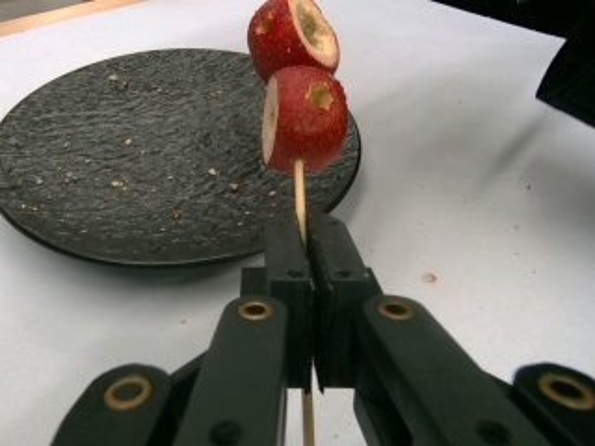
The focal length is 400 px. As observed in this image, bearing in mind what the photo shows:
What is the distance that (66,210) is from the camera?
18.4cm

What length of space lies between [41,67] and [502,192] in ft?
1.150

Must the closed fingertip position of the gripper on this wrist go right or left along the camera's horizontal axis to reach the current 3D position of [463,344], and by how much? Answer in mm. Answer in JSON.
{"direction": "right", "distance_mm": 71}

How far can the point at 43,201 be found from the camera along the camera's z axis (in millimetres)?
184

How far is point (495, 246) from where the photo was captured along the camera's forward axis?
22.1 cm

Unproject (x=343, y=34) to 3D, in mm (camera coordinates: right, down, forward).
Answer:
(44, -188, 405)

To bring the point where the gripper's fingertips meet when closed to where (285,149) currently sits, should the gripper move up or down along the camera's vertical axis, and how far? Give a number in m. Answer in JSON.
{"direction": "up", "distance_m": 0.026}

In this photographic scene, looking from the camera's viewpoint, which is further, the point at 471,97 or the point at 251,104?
the point at 471,97

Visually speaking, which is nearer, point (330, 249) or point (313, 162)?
point (330, 249)

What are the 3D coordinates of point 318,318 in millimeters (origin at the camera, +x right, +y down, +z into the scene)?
(4, 20, 84)

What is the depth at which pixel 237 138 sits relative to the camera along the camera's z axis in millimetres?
249

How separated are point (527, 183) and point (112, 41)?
34.9 cm

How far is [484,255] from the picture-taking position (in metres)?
0.216

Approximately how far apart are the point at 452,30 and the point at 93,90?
36.5 centimetres

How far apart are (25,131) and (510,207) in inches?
11.16

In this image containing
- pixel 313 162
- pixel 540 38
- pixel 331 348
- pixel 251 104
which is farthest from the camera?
pixel 540 38

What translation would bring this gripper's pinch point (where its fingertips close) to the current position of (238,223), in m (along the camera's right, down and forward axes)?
(-0.028, -0.006, 0.079)

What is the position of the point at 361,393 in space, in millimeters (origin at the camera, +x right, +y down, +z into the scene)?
(12, 32, 77)

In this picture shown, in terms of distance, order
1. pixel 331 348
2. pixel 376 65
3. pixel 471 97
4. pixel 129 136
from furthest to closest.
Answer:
pixel 376 65, pixel 471 97, pixel 129 136, pixel 331 348

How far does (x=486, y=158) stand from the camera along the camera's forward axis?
10.88 inches

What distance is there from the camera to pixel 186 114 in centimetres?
26.1

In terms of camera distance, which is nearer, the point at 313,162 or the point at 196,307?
the point at 313,162

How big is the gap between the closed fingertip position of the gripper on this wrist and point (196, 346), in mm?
79

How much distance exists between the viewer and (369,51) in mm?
384

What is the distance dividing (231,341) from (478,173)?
24.2 centimetres

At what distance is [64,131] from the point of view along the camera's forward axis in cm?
22.7

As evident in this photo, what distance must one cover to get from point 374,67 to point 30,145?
27.8cm
